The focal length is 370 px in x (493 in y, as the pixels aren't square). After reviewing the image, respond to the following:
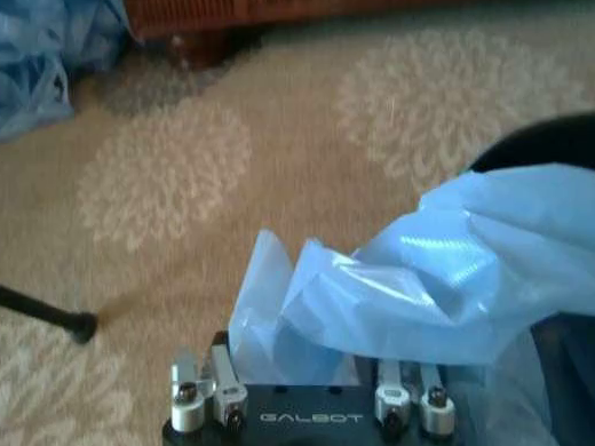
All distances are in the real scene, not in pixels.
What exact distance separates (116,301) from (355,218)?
0.358 metres

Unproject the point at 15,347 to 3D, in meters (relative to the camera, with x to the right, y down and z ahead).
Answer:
(-0.382, 0.126, 0.485)

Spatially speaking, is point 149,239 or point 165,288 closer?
point 165,288

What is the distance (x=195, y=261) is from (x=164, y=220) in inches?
3.85

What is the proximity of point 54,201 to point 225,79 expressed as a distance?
0.402m

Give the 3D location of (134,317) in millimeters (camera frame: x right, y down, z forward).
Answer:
(-223, 97, 499)

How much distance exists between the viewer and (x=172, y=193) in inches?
25.08

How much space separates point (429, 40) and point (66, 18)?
2.728ft

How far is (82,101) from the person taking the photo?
86.0 centimetres

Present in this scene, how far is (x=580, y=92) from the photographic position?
2.252ft

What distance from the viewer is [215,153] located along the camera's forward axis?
0.691 meters

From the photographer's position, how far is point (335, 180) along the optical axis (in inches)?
24.35

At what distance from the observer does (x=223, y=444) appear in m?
0.117

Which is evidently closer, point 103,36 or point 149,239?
point 149,239

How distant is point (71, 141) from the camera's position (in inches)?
30.13

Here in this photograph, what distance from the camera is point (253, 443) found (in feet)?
0.384

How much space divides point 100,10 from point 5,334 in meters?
0.633

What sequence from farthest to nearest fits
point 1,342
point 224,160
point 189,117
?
1. point 189,117
2. point 224,160
3. point 1,342

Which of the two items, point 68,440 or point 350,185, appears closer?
point 68,440

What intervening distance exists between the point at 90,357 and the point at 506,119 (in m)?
0.715

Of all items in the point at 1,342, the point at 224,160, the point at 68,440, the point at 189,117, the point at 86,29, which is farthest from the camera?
the point at 86,29

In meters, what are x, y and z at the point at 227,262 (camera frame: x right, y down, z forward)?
(-0.103, 0.043, 0.541)

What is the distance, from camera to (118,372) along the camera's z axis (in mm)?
454
